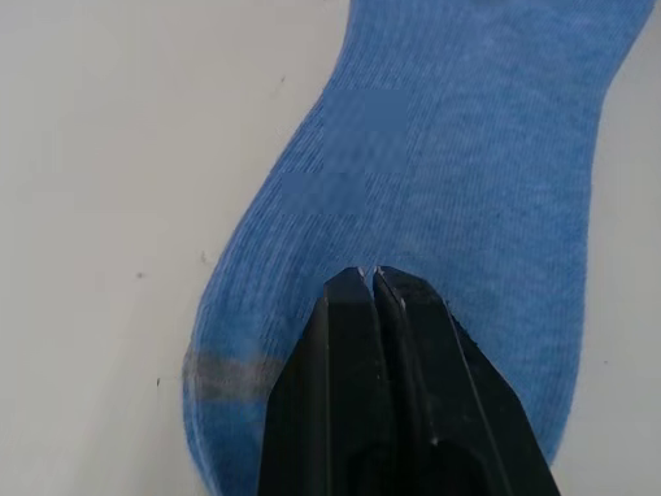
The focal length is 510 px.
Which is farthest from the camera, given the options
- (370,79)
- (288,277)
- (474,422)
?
(370,79)

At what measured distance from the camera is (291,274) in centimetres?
10.7

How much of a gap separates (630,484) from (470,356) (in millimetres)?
54

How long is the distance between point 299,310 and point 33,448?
0.219 feet

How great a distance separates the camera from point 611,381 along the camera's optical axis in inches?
4.14

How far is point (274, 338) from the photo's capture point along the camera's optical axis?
0.329ft

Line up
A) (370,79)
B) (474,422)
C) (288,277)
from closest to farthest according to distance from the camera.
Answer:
(474,422) < (288,277) < (370,79)

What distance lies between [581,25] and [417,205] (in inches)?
3.09

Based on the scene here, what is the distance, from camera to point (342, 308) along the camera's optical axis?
0.251 ft

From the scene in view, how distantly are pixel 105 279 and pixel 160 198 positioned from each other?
2.7cm

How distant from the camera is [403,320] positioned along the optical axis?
0.074 metres

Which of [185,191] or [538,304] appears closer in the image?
[538,304]

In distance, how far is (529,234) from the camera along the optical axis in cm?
11.5

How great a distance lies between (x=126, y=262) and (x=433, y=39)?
0.105 metres

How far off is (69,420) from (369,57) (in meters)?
0.118

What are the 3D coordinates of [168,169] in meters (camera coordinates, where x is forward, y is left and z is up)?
(0.146, 0.047, 0.023)

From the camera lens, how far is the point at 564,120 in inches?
5.18

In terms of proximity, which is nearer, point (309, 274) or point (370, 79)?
point (309, 274)

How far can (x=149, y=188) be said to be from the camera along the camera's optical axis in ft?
0.472

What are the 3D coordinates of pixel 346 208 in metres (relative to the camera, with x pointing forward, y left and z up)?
(0.118, -0.003, 0.009)

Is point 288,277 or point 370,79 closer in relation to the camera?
point 288,277

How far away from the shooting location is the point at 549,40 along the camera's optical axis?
0.142 metres

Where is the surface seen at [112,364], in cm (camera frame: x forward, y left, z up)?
(11.7, 5.0, -2.6)
